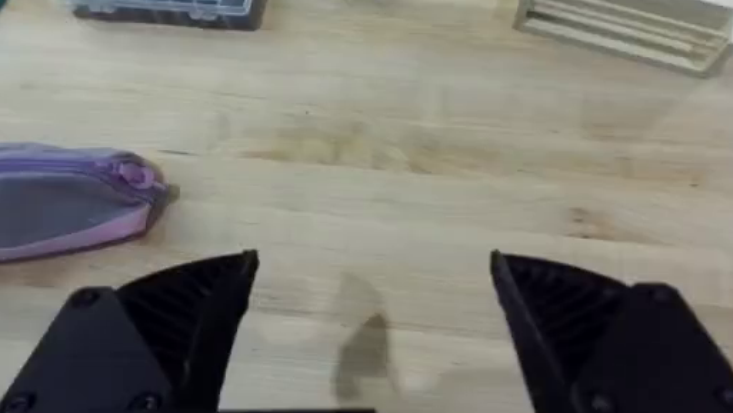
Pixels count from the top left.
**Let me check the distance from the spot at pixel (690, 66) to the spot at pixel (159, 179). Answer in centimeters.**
48.4 cm

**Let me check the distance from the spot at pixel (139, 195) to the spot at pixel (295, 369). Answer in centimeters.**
19.2 cm

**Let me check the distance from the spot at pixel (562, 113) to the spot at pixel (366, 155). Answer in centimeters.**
18.1 cm

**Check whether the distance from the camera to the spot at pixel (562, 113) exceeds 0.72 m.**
no

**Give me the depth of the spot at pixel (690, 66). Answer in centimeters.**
47.1 cm

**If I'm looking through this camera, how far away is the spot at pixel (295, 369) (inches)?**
16.4 in

